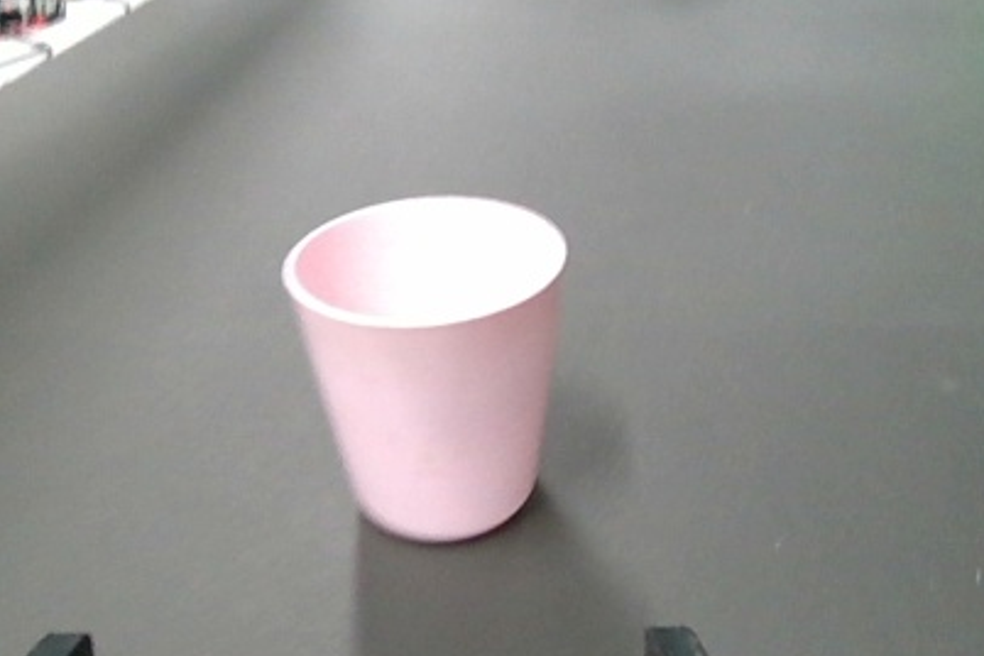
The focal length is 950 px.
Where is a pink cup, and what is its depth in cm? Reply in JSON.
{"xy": [424, 297], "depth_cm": 29.5}
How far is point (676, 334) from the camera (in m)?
0.367
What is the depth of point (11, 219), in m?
0.523
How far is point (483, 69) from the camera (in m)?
0.701
